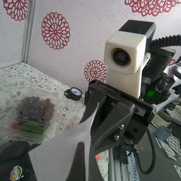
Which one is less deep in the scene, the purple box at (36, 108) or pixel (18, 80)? purple box at (36, 108)
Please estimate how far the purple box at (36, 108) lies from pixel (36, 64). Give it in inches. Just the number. 20.9
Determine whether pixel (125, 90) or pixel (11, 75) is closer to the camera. pixel (125, 90)
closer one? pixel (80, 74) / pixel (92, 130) pixel (92, 130)
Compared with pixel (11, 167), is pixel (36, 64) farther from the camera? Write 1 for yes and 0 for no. 1
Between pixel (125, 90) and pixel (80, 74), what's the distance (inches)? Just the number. 24.7
